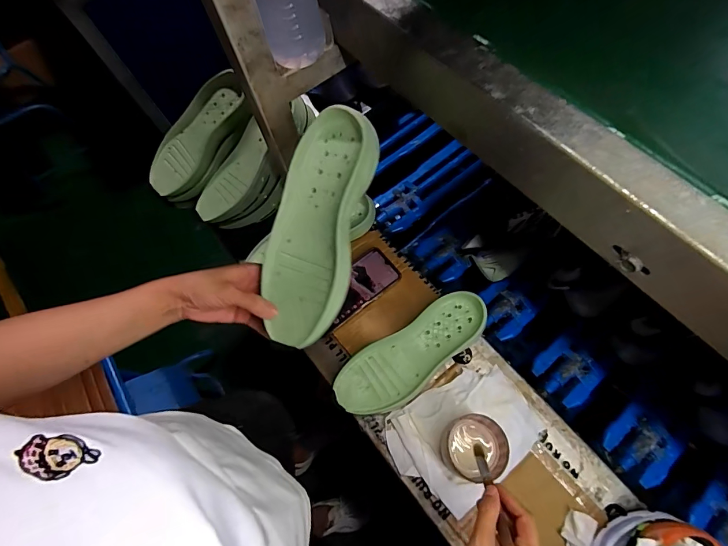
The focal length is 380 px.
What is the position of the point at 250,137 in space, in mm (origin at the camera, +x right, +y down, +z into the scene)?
(-192, -231, 650)

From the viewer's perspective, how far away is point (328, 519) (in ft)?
3.604

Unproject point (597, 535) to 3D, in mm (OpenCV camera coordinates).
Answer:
(303, 340, 489)

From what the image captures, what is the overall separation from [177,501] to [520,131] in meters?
0.356

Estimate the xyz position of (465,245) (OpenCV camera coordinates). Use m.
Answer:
(0.179, -0.048, 0.662)

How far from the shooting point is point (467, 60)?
0.331 metres

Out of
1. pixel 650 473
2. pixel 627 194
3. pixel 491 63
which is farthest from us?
pixel 650 473

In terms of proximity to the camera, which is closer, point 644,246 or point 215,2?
point 644,246

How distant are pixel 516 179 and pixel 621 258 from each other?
4.44 inches

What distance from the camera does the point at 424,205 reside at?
763 millimetres

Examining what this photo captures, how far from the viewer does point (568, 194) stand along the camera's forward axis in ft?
1.028

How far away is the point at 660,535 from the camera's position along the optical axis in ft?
1.461

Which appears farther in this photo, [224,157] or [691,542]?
[224,157]

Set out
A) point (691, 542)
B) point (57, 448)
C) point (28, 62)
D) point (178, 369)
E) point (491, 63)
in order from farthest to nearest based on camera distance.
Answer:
point (28, 62) > point (178, 369) > point (691, 542) > point (491, 63) > point (57, 448)

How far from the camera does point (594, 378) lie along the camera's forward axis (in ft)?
1.990

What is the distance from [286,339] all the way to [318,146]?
213 millimetres

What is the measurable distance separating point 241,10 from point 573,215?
36.4cm

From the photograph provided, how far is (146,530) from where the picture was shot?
0.206 metres

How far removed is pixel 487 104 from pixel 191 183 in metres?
0.551

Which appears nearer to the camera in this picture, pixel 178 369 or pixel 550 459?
pixel 550 459

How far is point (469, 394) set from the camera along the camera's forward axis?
0.573 metres

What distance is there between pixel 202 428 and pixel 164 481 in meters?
0.207

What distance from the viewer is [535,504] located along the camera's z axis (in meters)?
0.522
